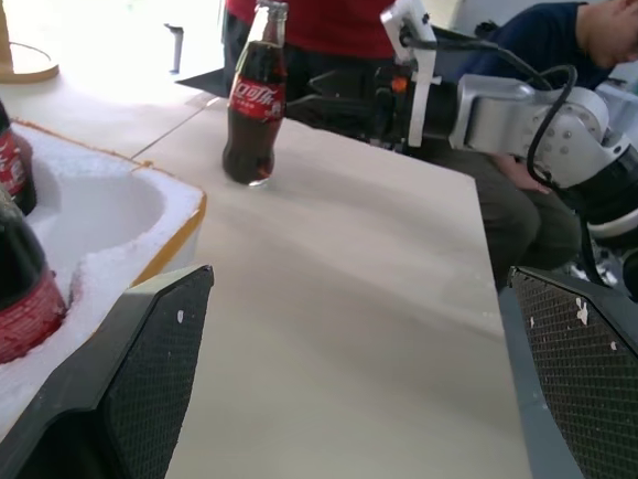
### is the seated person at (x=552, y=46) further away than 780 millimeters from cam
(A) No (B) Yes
B

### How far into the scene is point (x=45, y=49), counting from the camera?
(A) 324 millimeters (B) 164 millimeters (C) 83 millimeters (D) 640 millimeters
D

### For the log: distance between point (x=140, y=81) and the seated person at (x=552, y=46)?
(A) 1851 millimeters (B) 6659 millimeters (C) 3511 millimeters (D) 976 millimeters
D

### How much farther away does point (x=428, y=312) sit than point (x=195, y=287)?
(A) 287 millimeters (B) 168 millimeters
A

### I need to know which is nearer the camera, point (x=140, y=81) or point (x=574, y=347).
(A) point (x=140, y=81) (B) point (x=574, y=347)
B

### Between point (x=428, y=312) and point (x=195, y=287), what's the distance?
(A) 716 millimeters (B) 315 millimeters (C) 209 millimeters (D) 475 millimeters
B

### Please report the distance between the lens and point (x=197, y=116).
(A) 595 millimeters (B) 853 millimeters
A

